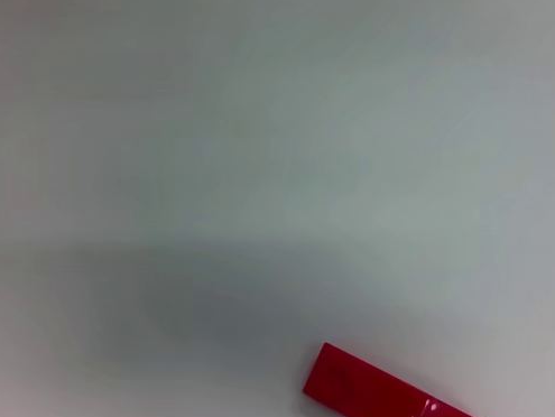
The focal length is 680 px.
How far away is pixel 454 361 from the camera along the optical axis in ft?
0.648

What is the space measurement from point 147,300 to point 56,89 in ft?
0.242

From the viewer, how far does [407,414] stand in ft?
0.627

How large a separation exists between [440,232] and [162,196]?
8.4 cm

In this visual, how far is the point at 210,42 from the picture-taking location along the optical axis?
0.217 meters

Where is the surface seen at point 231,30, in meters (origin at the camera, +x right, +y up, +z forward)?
(-0.015, 0.057, 0.217)

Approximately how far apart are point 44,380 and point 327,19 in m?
0.139

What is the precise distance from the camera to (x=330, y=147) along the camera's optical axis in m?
0.210

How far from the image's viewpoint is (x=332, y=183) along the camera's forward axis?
207mm

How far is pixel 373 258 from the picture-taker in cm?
20.3

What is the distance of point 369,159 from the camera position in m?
0.209

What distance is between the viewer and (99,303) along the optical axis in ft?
0.661

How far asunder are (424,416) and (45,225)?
123 mm

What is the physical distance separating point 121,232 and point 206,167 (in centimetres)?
3.2

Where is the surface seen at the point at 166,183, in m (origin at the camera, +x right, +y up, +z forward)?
(-0.034, 0.008, 0.208)

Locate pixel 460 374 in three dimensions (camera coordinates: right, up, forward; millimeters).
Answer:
(51, -47, 197)

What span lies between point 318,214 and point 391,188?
0.023 meters

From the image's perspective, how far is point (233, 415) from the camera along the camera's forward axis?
195 millimetres
